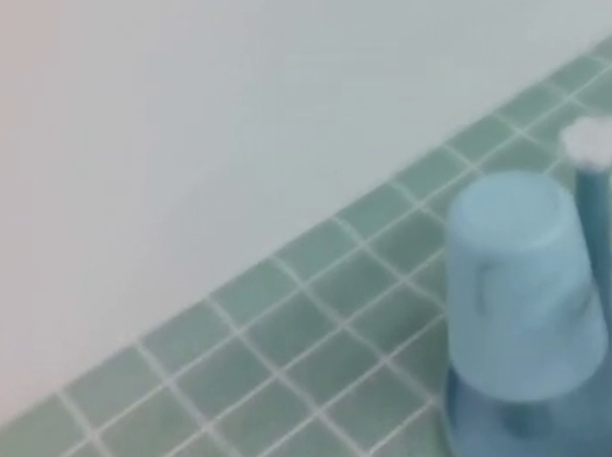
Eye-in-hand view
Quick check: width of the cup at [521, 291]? 2.6 in
